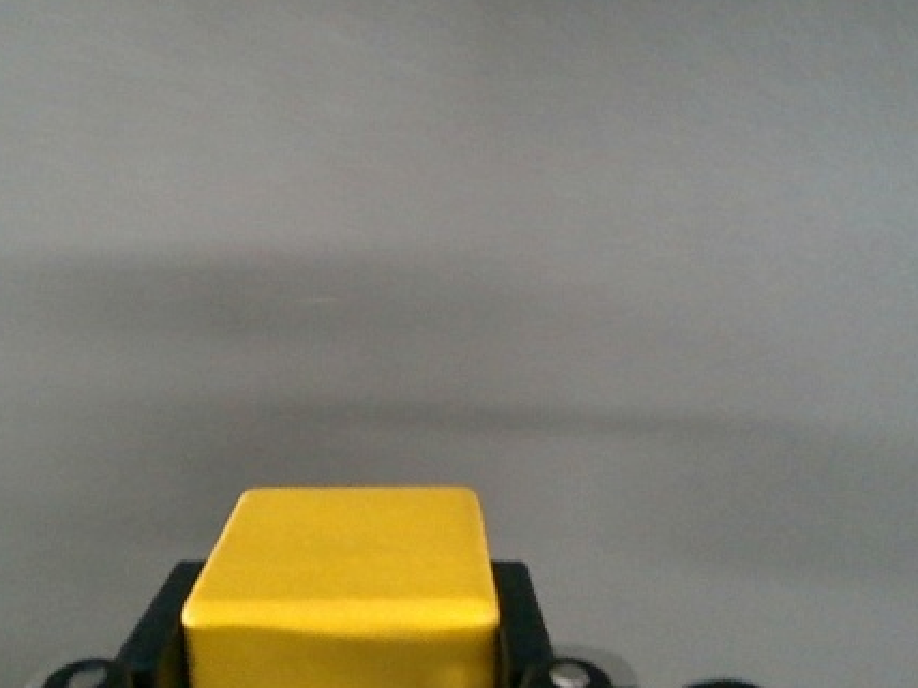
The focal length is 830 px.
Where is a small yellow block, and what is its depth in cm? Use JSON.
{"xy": [342, 618], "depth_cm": 12.5}
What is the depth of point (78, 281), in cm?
32.5
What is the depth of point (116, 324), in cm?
32.7
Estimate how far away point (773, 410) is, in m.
0.294
